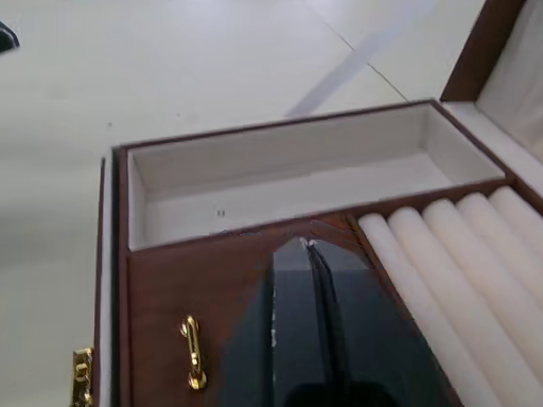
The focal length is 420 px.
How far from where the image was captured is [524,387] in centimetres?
10.3

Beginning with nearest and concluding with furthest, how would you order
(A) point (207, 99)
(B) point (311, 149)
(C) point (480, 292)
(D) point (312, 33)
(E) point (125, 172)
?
1. (C) point (480, 292)
2. (E) point (125, 172)
3. (B) point (311, 149)
4. (A) point (207, 99)
5. (D) point (312, 33)

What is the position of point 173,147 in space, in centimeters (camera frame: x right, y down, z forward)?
(-4.4, -2.5, 18.6)

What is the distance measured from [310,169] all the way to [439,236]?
0.08 meters

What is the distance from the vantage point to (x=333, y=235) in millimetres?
140

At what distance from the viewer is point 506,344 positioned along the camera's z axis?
11.2 centimetres

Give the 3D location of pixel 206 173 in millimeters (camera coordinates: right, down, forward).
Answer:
(-31, -14, 196)

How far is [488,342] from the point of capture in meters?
0.11

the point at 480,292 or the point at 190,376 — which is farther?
the point at 480,292

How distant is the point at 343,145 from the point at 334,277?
0.461ft

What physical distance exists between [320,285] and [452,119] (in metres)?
0.16

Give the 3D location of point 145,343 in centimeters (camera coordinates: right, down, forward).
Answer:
(-3.4, 3.8, 11.1)

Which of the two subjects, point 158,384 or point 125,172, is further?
point 125,172

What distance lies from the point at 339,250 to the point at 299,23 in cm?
42.2

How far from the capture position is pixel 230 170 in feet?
0.65

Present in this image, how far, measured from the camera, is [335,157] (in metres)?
0.21

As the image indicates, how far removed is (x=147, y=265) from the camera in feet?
0.43

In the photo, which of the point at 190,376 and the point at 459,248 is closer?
the point at 190,376

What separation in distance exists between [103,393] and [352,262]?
7.1 cm

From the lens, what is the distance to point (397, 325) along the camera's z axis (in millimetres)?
66

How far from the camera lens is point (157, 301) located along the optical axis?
120mm

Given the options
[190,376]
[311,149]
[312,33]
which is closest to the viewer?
[190,376]

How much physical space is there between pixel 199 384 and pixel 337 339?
0.05m
